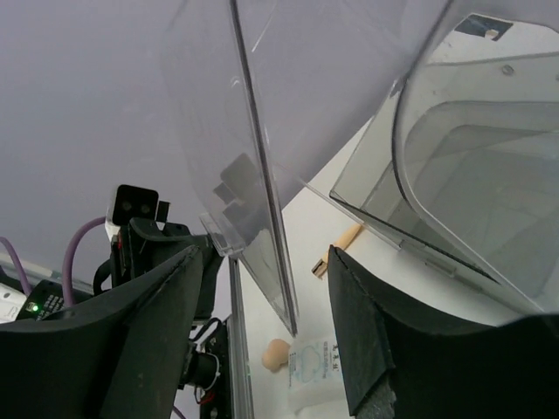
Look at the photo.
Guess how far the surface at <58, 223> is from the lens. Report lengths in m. 0.768 m
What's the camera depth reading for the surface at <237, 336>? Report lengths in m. 0.693 m
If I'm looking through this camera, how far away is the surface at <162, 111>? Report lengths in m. 0.661 m
